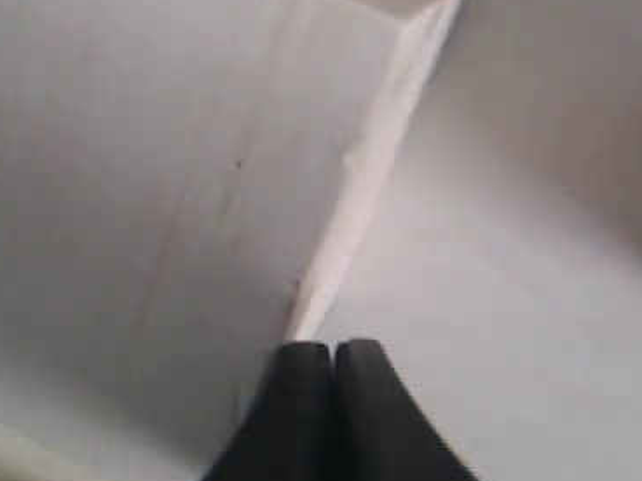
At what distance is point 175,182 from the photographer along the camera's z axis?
113 mm

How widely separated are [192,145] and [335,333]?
0.337 ft

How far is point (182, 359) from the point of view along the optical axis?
0.123 metres

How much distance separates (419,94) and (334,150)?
7.1 centimetres

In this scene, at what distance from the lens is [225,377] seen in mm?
122

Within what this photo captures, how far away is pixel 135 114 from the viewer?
111 millimetres

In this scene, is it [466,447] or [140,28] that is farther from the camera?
[466,447]

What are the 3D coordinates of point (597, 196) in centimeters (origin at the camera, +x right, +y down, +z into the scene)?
(5.7, -0.9, 17.8)

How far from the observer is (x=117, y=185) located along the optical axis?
0.115 meters

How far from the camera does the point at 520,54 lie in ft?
0.563

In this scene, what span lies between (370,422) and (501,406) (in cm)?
11.4

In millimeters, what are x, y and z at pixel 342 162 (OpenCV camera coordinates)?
(3, -10, 107)

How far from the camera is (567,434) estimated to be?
0.199m

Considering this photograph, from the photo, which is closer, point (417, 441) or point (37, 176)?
point (417, 441)

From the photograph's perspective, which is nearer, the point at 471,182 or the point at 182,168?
the point at 182,168

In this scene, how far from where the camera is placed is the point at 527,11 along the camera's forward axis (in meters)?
0.168

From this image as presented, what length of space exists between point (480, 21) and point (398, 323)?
0.233 feet

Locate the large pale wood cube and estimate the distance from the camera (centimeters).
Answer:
(100,115), 11.2 centimeters
